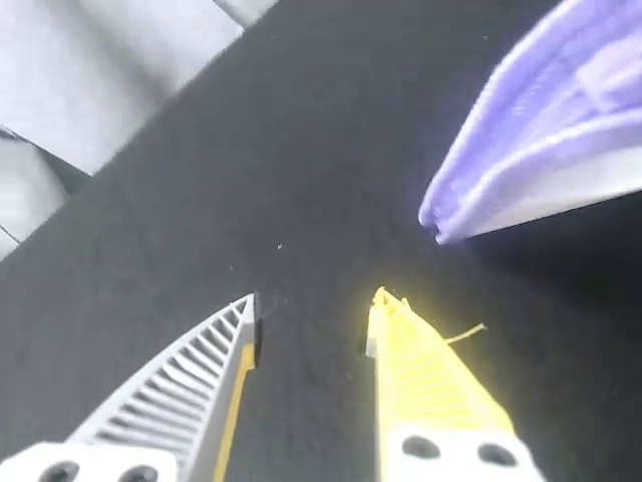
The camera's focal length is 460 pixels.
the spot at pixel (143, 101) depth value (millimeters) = 687
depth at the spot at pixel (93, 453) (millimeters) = 73
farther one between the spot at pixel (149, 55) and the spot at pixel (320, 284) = spot at pixel (149, 55)
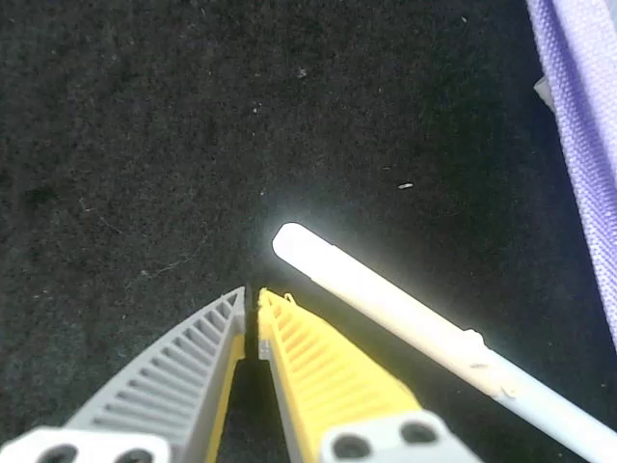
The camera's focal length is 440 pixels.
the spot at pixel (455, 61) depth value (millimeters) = 150
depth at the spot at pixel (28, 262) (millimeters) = 134
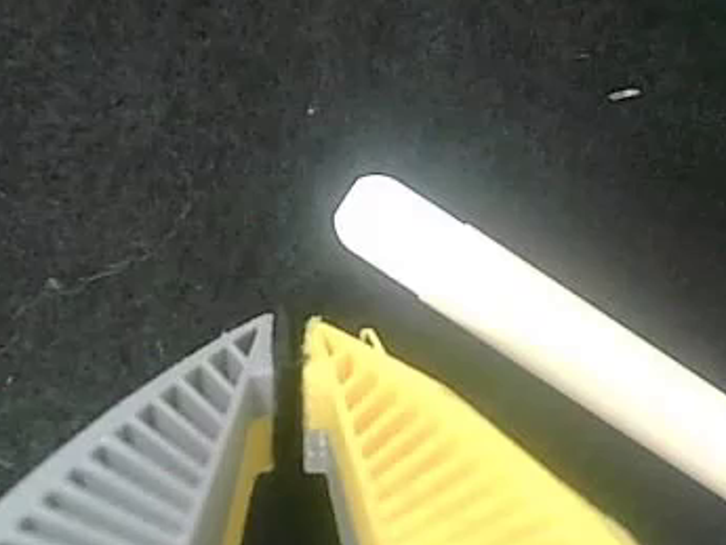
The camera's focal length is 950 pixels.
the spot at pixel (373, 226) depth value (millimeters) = 134
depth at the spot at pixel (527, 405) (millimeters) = 142
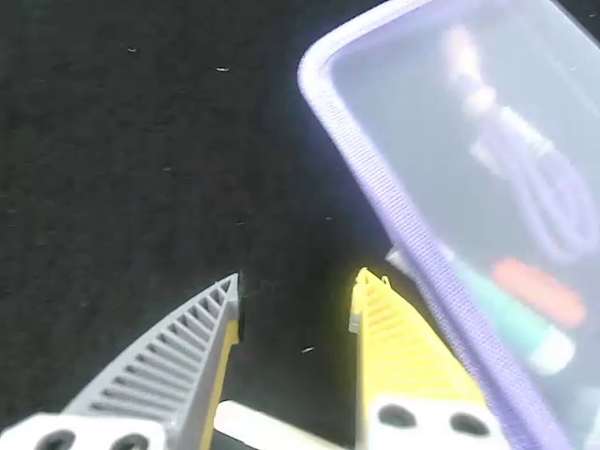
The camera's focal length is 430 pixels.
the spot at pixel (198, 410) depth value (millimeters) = 86
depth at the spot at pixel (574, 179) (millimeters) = 216
